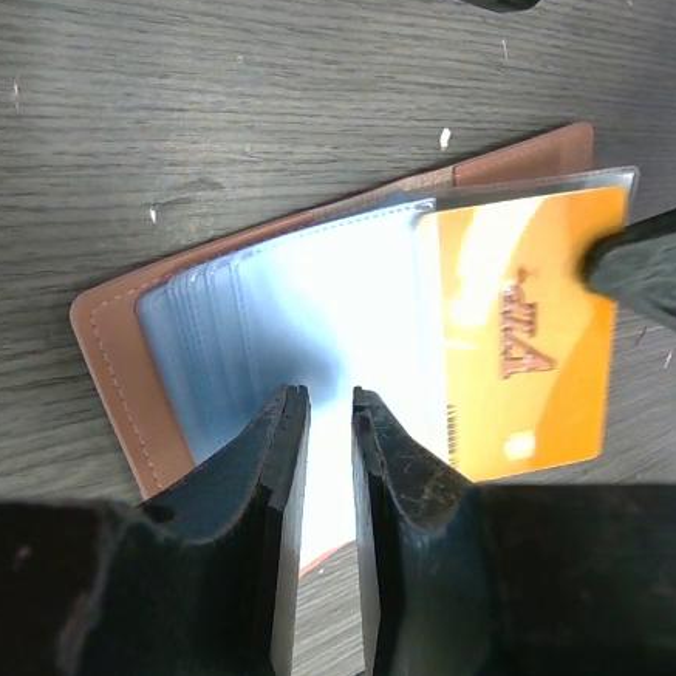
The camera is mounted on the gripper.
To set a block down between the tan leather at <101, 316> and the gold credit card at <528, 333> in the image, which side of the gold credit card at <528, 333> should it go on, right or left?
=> left
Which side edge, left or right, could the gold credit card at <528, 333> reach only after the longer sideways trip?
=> left
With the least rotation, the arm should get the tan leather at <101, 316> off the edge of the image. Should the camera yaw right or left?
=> right
